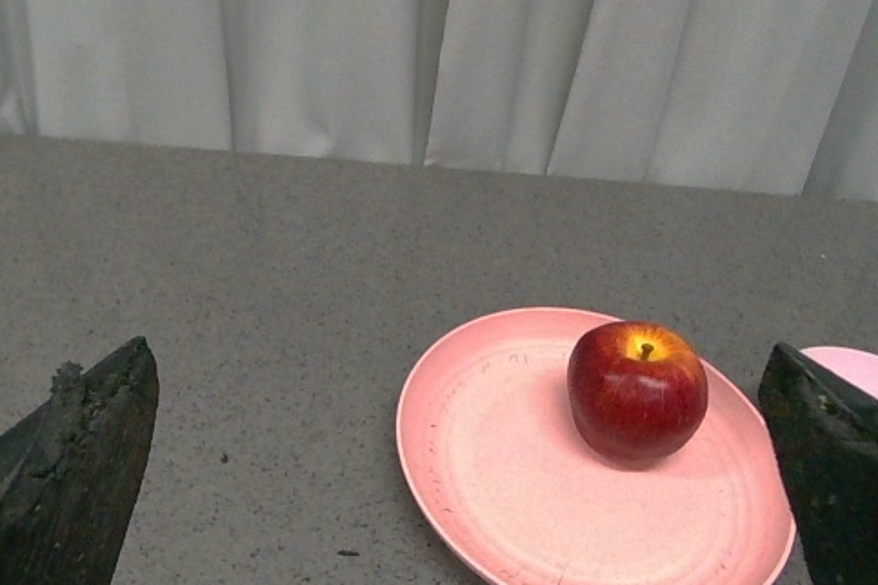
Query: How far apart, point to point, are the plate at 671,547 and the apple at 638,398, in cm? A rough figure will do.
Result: From the plate at 671,547 to the apple at 638,398 it is 8 centimetres.
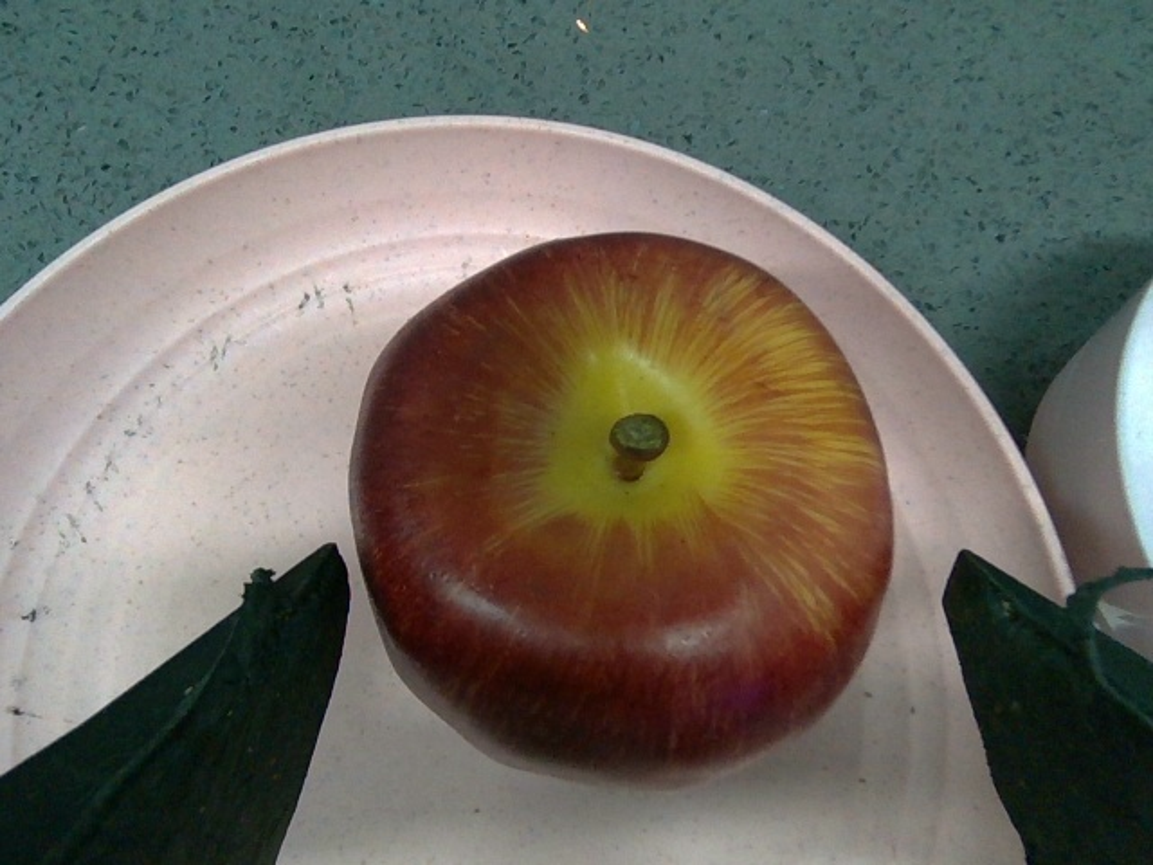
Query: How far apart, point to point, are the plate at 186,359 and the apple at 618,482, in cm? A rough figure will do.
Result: From the plate at 186,359 to the apple at 618,482 it is 12 centimetres.
